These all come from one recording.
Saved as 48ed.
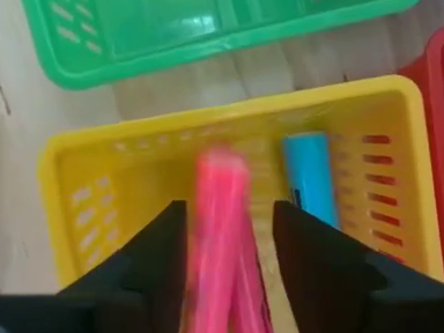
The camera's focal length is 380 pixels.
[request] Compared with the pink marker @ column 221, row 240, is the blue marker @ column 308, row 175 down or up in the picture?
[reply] Up
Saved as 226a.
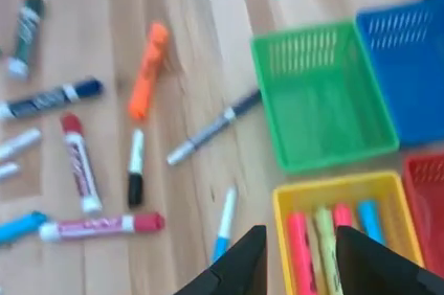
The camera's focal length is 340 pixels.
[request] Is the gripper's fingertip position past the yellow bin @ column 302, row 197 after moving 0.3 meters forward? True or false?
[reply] True
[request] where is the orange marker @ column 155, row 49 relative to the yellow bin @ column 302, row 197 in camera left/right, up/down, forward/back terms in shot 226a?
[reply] Left 0.164 meters; up 0.169 meters; forward 0.087 meters
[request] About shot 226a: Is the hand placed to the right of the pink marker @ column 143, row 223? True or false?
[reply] True
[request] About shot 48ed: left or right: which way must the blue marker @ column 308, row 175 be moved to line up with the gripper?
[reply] Left
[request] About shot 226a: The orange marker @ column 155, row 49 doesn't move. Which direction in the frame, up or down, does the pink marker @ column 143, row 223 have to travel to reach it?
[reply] Up
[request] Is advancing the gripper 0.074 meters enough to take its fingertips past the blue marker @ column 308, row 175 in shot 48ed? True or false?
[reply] True
